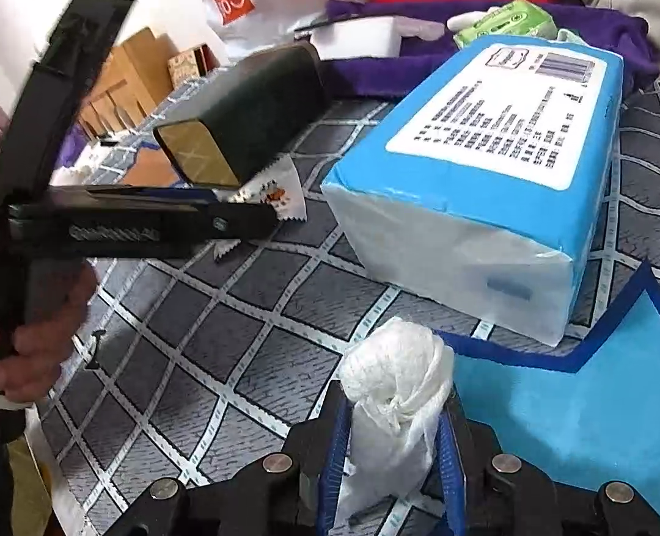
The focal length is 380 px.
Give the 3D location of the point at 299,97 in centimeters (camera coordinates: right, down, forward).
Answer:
(-2.7, -13.0, 26.9)

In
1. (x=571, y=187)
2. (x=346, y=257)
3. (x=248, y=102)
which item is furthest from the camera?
(x=248, y=102)

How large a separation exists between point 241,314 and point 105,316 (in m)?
0.124

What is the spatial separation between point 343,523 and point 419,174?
117 mm

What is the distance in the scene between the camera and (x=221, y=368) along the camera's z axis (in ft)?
0.532

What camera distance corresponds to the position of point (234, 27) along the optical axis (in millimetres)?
464

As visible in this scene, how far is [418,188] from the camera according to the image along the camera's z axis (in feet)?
0.358

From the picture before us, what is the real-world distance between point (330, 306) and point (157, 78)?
1.017 meters

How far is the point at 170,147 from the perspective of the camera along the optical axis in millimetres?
263

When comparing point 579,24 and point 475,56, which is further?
point 579,24

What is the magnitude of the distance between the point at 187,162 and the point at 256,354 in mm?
179

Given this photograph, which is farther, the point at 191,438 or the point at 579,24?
the point at 579,24

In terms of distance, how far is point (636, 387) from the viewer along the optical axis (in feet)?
0.299

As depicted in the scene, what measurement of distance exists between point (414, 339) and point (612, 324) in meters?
0.080

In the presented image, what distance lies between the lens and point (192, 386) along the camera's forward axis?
0.534 feet

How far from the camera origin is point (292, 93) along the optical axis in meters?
0.262

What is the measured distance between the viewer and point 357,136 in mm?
248

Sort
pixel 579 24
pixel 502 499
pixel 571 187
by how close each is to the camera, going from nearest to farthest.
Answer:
pixel 502 499 → pixel 571 187 → pixel 579 24

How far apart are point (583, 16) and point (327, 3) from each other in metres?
0.312

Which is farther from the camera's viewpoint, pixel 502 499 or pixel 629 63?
pixel 629 63

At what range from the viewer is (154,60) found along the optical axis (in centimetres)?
84.1

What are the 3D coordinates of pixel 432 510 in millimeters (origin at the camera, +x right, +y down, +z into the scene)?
(30, 76, 97)

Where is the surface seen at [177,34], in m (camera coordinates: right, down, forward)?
(-0.430, -0.618, 0.804)
